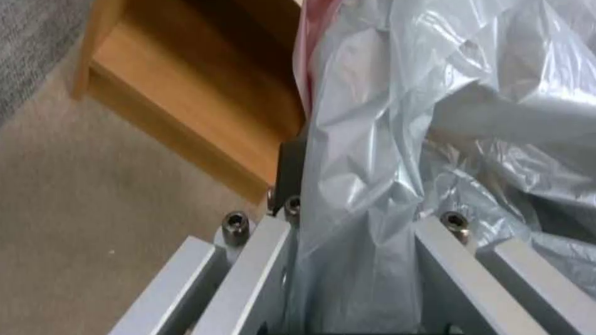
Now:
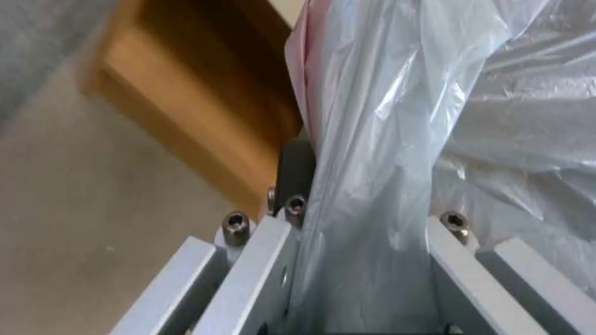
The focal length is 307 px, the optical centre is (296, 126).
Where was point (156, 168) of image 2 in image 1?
[156, 167]
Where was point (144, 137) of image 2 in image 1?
[141, 136]
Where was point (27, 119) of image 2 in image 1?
[16, 130]
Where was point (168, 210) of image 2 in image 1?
[171, 208]
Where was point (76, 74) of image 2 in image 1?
[65, 79]
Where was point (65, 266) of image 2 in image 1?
[66, 276]
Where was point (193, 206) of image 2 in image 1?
[197, 201]
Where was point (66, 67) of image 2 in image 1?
[54, 73]
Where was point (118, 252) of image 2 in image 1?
[121, 256]
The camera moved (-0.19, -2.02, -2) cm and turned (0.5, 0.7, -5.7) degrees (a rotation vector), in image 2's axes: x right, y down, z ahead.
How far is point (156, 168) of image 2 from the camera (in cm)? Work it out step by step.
Same point in image 1: (156, 167)
Lens distortion: small, but non-square pixels can throw off triangulation
Estimated depth ≈ 45.4 cm
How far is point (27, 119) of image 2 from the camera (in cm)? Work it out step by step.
Same point in image 1: (16, 130)
Lens distortion: small
Corrected for the turn = (16, 130) rotated by (-0.5, -0.7, 5.7) degrees = (10, 104)
Disparity in x = 10 − 27 = -17 px
Pixels from centre = 10 − 296 = -286 px
Depth = (focal length × move right − pixels from centre × move ahead) / disparity = (307 × (-0.19) − (-286) × (-2)) / (-17) = (-58.33 − 572) / (-17) = -630.33 / (-17) = 37.1 cm
